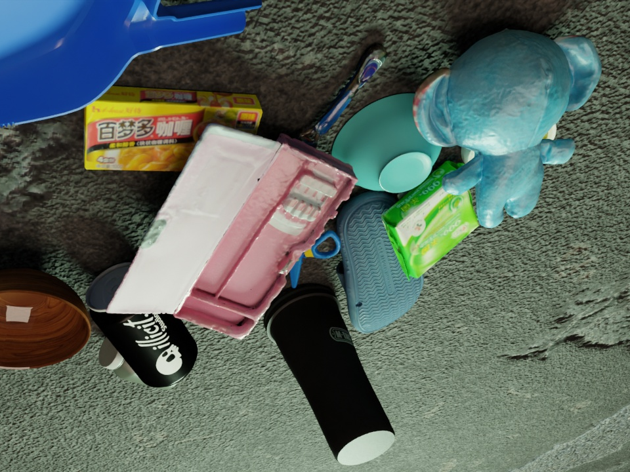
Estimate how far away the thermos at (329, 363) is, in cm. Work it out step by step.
Opposite edges: (290, 288), (365, 462)
Physical size across the view ~ 23.5 cm
Apparent size = sqrt((365 - 290)**2 + (462 - 288)**2) = 189 px
Focal length ~ 600 px
Distance from the camera = focal length * physical size / apparent size = 600 * 23.5 / 189 = 74.6 cm
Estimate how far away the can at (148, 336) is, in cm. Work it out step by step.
Opposite edges: (90, 284), (179, 381)
Physical size across the view ~ 15.2 cm
Apparent size = sqrt((179 - 90)**2 + (381 - 284)**2) = 132 px
Distance from the camera = focal length * physical size / apparent size = 600 * 15.2 / 132 = 69.1 cm
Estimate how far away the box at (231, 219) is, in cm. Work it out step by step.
Opposite edges: (107, 310), (350, 167)
Physical size across the view ~ 28.0 cm
Apparent size = sqrt((350 - 107)**2 + (310 - 167)**2) = 282 px
Distance from the camera = focal length * physical size / apparent size = 600 * 28.0 / 282 = 59.6 cm
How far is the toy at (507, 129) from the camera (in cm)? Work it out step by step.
Opposite edges: (497, 32), (497, 225)
Physical size across the view ~ 17.9 cm
Apparent size = 225 - 32 = 193 px
Distance from the camera = focal length * physical size / apparent size = 600 * 17.9 / 193 = 55.6 cm
